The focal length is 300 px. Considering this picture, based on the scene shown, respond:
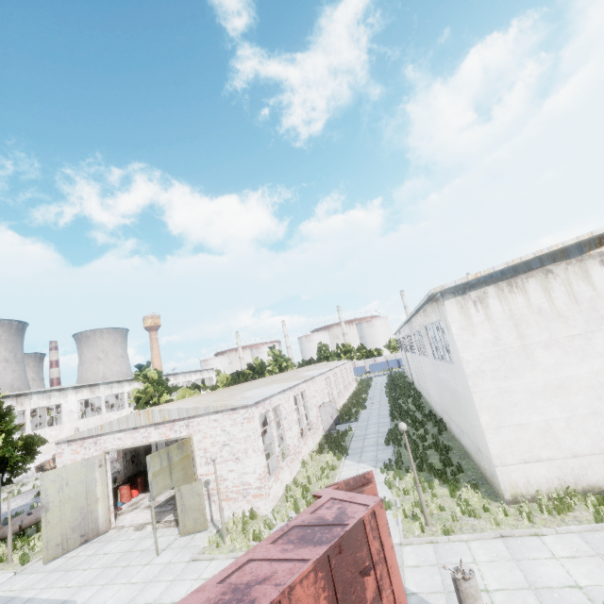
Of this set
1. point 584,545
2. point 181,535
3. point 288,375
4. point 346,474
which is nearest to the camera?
point 584,545

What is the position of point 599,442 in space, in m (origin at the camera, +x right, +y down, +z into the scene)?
(10.19, 4.80, 10.34)

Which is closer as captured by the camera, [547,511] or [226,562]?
[547,511]

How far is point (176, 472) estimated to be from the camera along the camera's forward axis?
46.7ft

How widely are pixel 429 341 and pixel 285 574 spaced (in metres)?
16.0

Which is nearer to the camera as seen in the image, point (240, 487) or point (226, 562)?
point (226, 562)

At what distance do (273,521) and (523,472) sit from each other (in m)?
10.0

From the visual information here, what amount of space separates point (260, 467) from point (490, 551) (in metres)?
9.38

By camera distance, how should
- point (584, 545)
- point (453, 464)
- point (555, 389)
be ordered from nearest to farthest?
point (584, 545) < point (555, 389) < point (453, 464)

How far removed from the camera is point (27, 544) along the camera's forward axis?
16.4m

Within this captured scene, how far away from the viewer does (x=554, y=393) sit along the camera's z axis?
10.9m

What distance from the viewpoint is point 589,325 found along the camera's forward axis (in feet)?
35.7

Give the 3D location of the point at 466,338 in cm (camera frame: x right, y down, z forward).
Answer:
(645, 142, 1183)

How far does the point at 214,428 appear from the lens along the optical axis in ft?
50.1

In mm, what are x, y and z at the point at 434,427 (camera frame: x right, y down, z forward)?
(9454, 8983, 21531)

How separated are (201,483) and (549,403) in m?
14.7

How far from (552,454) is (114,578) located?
16.9m

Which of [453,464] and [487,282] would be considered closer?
[487,282]

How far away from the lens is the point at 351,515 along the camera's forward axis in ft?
20.4

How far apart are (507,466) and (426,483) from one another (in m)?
3.99

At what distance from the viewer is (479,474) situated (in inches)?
529

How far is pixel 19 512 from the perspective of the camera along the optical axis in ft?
72.8

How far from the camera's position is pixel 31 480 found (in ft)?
110
